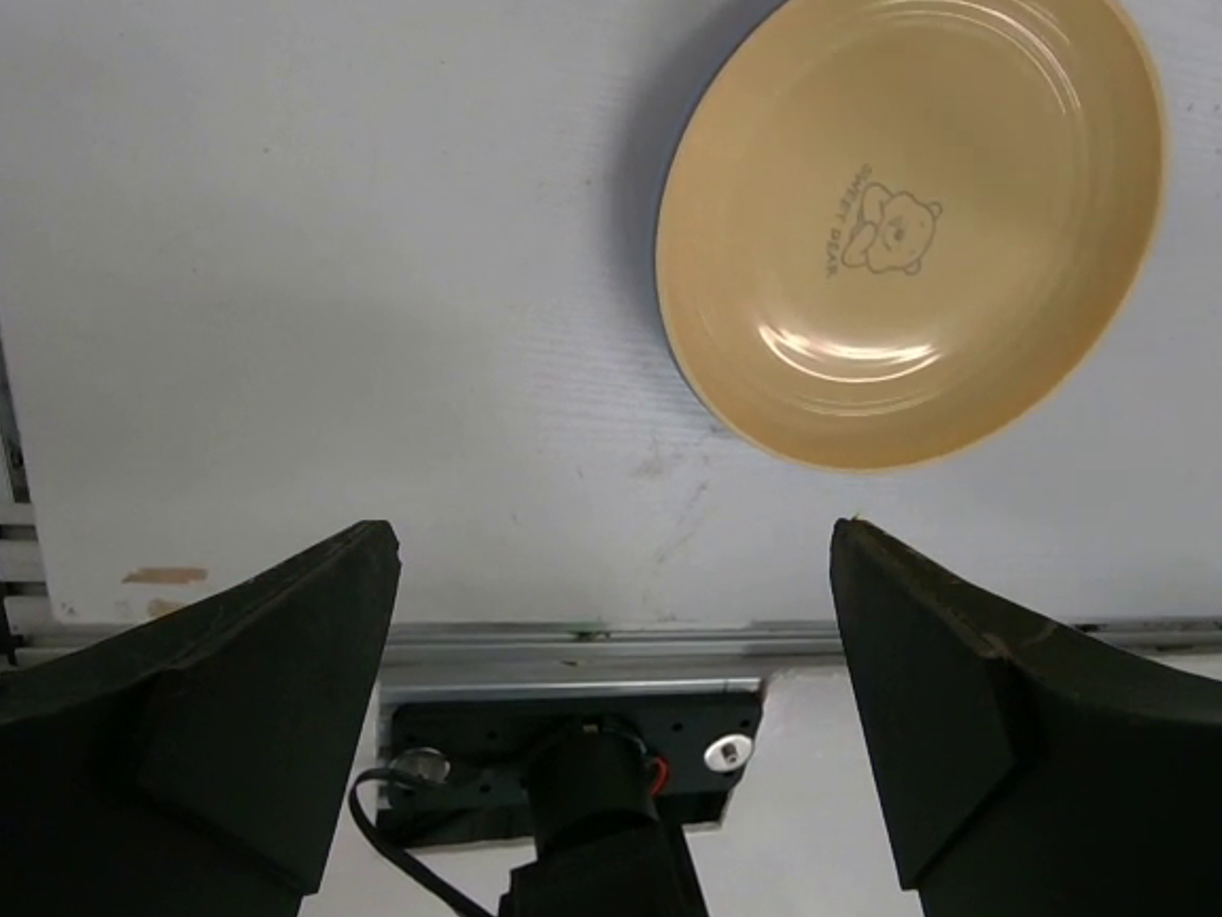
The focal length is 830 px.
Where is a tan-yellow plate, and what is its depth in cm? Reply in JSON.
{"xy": [915, 192], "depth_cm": 33.0}
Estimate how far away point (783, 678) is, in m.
0.459
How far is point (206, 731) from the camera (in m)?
0.085
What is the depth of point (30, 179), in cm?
26.7
